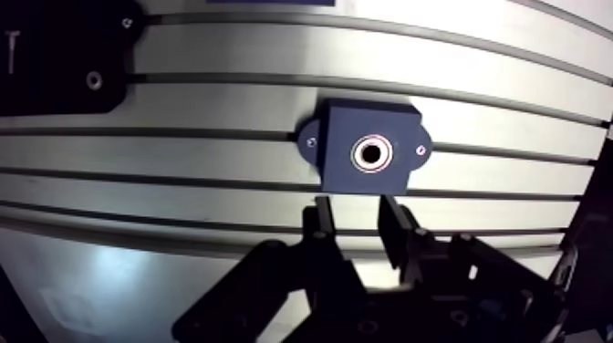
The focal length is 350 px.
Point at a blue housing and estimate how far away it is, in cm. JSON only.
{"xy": [342, 128], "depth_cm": 26.8}
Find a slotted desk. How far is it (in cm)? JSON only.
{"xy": [182, 153], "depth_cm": 30.7}
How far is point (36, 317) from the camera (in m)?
0.43
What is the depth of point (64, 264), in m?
0.36
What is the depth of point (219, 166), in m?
0.31
